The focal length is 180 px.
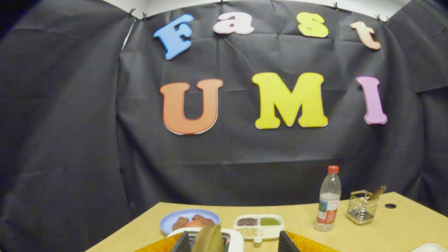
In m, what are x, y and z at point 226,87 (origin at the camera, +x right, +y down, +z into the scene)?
(0.009, -0.223, 0.899)

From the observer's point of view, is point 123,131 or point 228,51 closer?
point 123,131

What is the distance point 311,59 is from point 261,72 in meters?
0.296

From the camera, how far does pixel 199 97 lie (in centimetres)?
90.3

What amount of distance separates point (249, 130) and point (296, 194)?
42.8 centimetres

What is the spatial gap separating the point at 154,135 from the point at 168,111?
0.150 meters

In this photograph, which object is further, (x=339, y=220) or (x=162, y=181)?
(x=162, y=181)

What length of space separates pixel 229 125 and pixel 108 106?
2.025ft

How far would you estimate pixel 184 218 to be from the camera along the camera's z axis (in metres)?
0.556

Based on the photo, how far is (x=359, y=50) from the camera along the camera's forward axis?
799 mm

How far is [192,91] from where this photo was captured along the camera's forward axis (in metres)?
0.911

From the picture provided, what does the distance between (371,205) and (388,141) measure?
23.51 inches

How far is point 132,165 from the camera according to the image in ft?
2.734

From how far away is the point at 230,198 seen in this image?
32.13 inches

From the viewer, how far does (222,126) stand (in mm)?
872

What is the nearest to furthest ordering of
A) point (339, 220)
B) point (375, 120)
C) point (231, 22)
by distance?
point (339, 220) < point (375, 120) < point (231, 22)

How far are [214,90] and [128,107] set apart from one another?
0.442 metres

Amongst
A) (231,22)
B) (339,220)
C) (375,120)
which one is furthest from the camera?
(231,22)

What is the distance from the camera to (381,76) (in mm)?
753

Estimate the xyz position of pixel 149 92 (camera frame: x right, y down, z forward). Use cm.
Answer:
(-38.3, -21.0, 88.7)

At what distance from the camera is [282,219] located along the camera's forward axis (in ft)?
1.705

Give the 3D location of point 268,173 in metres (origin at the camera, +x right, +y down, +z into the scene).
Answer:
(0.204, 0.251, 0.814)
